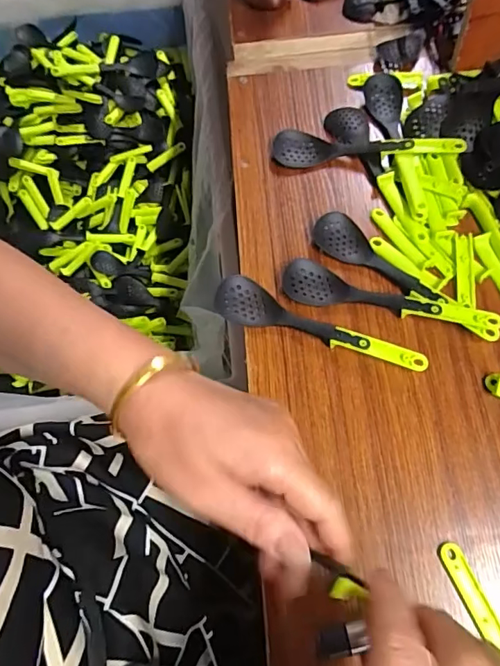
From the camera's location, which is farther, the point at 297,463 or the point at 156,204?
the point at 156,204

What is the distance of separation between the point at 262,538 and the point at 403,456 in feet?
0.490

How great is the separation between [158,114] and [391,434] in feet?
2.581

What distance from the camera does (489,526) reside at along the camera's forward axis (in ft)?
1.071

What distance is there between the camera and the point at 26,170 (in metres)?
0.887

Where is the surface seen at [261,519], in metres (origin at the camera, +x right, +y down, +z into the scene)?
(0.007, 0.097, 0.252)

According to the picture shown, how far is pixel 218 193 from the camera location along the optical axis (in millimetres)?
721

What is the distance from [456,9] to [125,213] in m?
0.594

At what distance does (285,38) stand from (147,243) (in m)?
0.441

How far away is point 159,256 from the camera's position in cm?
88.3

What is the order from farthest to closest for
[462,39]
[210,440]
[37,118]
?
1. [37,118]
2. [462,39]
3. [210,440]

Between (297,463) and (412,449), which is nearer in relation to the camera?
(297,463)

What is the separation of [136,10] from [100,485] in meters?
0.936

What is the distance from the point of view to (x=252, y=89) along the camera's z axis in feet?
1.690

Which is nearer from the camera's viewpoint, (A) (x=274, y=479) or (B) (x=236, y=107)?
(A) (x=274, y=479)

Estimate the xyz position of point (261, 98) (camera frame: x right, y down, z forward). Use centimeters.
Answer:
(1.5, -24.9, 51.4)

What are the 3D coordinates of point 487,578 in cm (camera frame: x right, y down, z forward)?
(16.2, 16.8, 31.5)

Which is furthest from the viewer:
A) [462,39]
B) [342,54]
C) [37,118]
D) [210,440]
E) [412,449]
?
[37,118]

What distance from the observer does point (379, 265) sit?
413mm

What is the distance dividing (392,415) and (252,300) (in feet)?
0.485

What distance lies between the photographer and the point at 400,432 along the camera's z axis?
36.0 centimetres

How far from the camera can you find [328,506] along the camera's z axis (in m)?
0.256

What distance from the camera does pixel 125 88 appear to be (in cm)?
88.5
